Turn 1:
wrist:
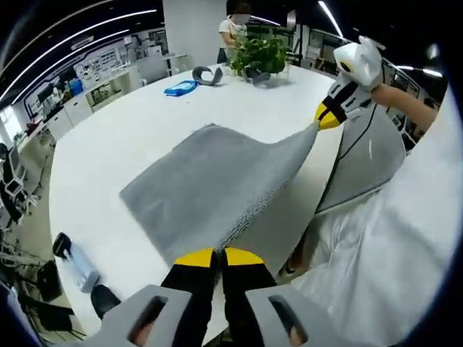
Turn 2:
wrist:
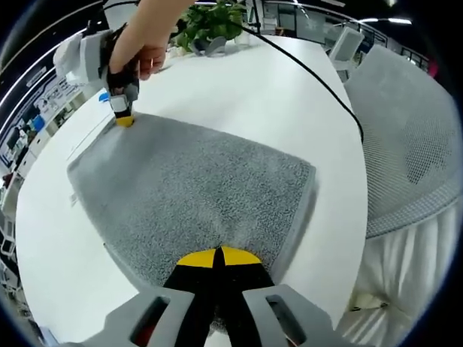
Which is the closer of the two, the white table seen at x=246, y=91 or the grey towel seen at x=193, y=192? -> the grey towel
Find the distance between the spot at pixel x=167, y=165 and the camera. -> 16.0 cm
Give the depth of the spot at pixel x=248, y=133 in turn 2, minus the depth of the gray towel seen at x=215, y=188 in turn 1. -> -11.9 cm
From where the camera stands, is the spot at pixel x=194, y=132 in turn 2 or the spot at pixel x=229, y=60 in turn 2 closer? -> the spot at pixel x=194, y=132 in turn 2
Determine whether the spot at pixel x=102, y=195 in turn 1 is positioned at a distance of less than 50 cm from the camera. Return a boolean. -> true
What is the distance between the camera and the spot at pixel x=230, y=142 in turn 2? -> 17.3 cm
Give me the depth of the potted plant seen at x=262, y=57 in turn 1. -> 71.4 cm
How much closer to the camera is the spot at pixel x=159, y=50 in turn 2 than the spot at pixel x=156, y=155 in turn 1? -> 24.8 cm
